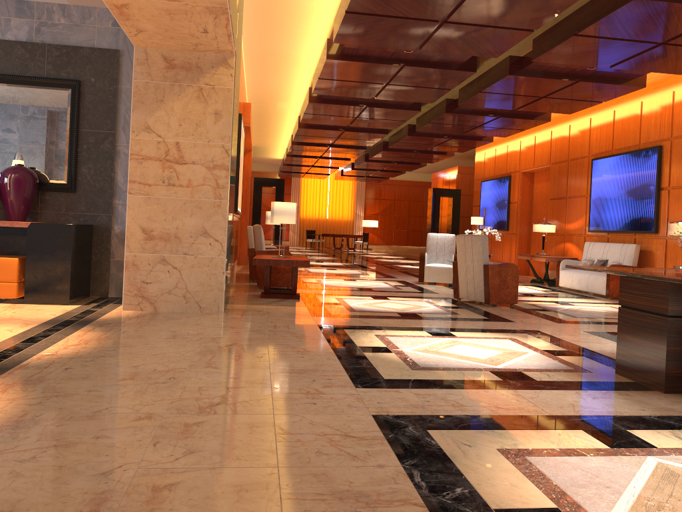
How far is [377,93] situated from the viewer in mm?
10143

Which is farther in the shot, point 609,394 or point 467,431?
point 609,394

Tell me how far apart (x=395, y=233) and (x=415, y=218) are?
1344 millimetres

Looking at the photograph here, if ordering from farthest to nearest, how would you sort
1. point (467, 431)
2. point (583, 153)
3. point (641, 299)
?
point (583, 153), point (641, 299), point (467, 431)

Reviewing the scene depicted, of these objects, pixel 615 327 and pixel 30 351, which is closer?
pixel 30 351

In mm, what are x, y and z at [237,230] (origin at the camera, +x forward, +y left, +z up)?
(10773, 1891, 37)

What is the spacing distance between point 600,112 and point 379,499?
11.2 m

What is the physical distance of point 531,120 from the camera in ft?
38.2

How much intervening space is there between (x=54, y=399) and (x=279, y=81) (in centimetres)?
1091

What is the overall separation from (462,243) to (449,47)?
8.63ft

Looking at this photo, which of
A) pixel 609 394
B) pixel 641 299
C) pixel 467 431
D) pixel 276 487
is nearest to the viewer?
pixel 276 487

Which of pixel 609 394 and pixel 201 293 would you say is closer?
pixel 609 394

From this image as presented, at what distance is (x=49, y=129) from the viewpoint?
696 cm

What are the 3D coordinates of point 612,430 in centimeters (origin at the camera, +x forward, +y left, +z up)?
(297, -136, -99)

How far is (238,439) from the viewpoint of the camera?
259 cm

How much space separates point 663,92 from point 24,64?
9.53m

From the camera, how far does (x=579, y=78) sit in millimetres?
8658

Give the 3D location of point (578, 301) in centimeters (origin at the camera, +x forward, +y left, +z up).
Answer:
(932, -375, -108)

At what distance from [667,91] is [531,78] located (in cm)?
282

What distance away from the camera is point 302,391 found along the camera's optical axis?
3403 millimetres

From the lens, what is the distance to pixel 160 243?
6.16 meters

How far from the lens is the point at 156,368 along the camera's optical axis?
378 cm

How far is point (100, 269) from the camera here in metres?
7.08
